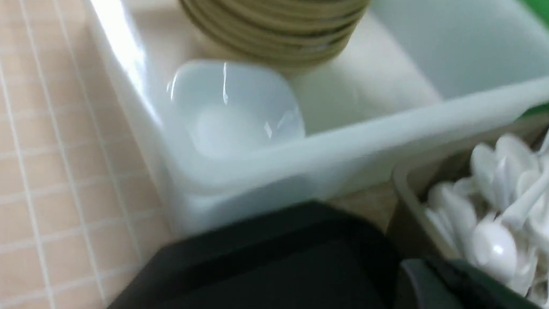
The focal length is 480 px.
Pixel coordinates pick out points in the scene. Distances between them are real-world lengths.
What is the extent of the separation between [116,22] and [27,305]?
24.5 centimetres

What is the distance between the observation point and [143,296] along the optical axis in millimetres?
396

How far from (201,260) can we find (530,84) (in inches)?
15.33

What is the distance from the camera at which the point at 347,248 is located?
500 mm

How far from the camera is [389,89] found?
2.253 ft

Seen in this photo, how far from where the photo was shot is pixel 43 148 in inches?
18.87

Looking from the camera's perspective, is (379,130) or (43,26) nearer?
(379,130)

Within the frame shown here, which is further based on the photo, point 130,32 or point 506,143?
point 506,143

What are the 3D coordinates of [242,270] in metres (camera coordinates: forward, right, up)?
(0.448, -0.030, -0.109)

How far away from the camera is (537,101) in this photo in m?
0.525

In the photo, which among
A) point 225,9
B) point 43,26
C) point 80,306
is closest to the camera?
point 80,306

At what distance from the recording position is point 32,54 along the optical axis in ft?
1.810

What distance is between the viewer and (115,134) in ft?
1.688

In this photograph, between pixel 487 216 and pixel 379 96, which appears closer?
pixel 487 216

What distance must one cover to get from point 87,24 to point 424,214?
0.463 metres

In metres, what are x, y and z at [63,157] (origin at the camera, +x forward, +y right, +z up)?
(0.479, -0.211, -0.003)

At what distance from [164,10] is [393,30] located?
13.62 inches

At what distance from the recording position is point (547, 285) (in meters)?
0.442

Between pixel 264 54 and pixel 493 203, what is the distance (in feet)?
0.877

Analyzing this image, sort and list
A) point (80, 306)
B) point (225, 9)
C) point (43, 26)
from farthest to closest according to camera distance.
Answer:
point (43, 26), point (225, 9), point (80, 306)

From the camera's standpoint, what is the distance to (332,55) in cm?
53.8

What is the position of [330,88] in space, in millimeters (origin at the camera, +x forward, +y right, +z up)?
(654, 74, 88)

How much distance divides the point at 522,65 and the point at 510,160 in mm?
177
